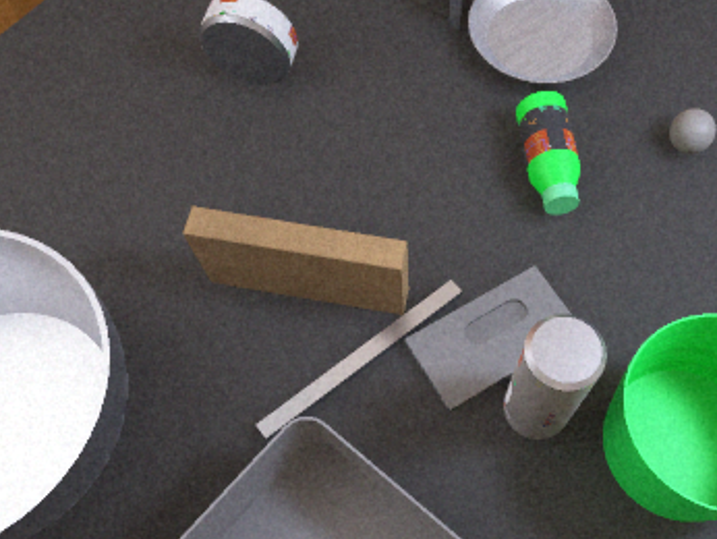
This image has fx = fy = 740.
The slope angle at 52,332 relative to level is 0°.
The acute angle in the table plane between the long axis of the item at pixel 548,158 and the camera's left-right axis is 85°.
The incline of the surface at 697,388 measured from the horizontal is 1°.
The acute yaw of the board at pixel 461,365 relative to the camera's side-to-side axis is 29°.
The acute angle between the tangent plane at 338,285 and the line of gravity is 0°.
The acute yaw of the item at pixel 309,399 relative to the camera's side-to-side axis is 37°.
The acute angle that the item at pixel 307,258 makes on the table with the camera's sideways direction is 12°.
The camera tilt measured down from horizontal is 63°.
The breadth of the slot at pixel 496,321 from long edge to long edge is 2 cm.
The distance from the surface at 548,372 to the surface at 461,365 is 14 cm.
